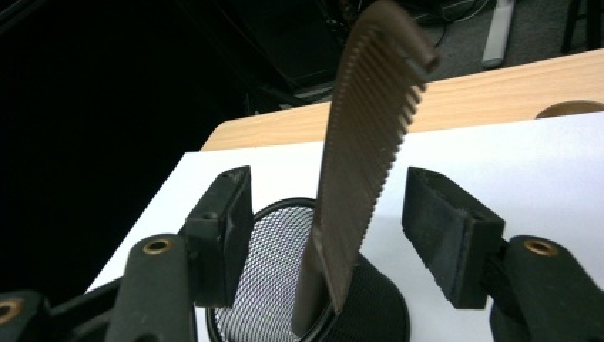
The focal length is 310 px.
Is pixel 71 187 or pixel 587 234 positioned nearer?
pixel 587 234

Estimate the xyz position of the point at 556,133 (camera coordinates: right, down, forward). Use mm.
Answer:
(183, -27, 220)

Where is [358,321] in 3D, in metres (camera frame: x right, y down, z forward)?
(0.028, 0.073, 0.150)

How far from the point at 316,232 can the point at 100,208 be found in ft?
3.960

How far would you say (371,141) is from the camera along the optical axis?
8.5cm

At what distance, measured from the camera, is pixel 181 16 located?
1.221m

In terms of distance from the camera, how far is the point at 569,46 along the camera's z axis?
3.247ft

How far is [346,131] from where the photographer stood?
0.334ft

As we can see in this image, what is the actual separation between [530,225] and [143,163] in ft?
4.208

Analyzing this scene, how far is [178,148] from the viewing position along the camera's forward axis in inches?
52.83

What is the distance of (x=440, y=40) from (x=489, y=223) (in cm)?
163.1

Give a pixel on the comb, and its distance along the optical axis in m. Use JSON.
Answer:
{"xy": [366, 143], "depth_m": 0.087}

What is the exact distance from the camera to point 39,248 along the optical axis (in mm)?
964

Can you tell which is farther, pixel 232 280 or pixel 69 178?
pixel 69 178

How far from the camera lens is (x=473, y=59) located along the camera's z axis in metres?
1.252

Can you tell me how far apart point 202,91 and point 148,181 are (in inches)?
19.04

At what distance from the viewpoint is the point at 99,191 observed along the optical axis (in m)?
1.094

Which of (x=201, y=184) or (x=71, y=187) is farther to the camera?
(x=71, y=187)
